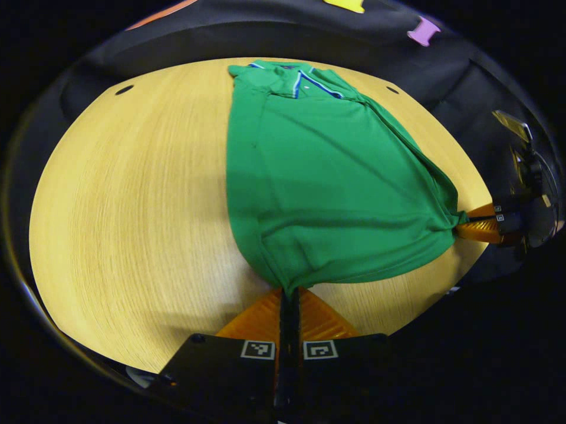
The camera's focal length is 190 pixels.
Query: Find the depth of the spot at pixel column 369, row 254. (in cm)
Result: Estimated at 14.9 centimetres.
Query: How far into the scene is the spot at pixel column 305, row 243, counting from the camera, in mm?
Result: It's roughly 144 millimetres from the lens.
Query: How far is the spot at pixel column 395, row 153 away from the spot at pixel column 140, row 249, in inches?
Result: I'd say 12.7 inches.
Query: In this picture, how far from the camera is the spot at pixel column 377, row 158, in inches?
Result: The spot at pixel column 377, row 158 sits about 8.2 inches away.
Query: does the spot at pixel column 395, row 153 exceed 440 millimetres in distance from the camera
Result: no
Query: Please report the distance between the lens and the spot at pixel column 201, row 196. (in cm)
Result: It's about 14.9 centimetres away.
